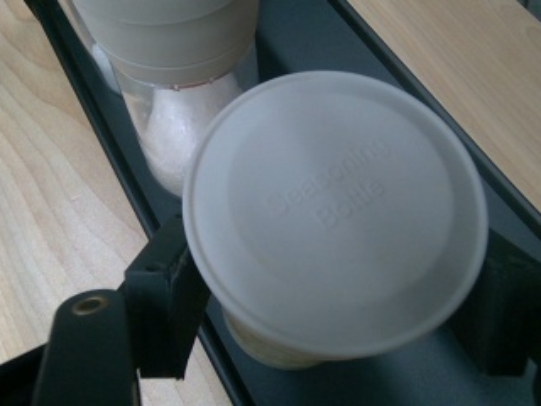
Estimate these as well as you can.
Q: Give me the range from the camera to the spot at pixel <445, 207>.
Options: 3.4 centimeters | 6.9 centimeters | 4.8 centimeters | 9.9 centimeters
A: 6.9 centimeters
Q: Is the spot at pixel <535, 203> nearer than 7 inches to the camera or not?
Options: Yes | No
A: No
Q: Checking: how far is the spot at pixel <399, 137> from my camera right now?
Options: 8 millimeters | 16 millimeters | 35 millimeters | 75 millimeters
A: 75 millimeters
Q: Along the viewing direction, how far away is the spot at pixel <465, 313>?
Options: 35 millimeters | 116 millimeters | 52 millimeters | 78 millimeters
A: 78 millimeters
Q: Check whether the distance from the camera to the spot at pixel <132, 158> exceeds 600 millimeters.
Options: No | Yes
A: No
